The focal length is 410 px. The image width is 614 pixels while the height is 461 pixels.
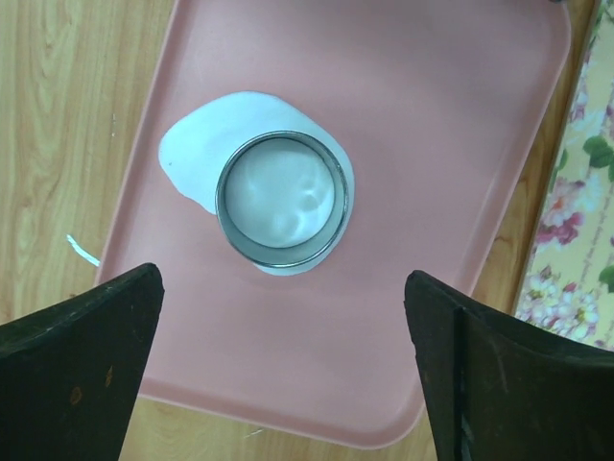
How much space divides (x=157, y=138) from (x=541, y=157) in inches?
9.46

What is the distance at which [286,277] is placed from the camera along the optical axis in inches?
10.18

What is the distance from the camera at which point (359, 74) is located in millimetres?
243

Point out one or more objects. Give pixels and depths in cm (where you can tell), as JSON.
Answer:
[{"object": "thin dough scrap", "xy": [82, 252], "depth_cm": 24.1}, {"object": "pink tray", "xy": [432, 115], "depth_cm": 25.2}, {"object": "small metal ring cutter", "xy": [283, 199]}]

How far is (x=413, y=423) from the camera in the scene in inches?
11.44

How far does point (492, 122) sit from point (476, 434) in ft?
0.72

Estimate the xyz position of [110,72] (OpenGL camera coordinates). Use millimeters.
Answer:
(-110, 88, -226)

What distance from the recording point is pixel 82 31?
0.22 metres

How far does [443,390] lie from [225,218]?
0.17m

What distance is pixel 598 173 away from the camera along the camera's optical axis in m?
0.27

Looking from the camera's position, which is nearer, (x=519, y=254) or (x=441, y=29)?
(x=441, y=29)

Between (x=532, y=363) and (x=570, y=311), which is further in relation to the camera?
(x=570, y=311)

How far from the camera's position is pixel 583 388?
5.4 cm

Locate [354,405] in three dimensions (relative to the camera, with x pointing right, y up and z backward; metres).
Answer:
(0.032, -0.120, -0.282)

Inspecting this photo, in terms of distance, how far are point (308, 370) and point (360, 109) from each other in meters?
0.17

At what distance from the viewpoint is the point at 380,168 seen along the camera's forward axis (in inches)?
9.99

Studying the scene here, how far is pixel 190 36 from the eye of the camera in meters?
0.23
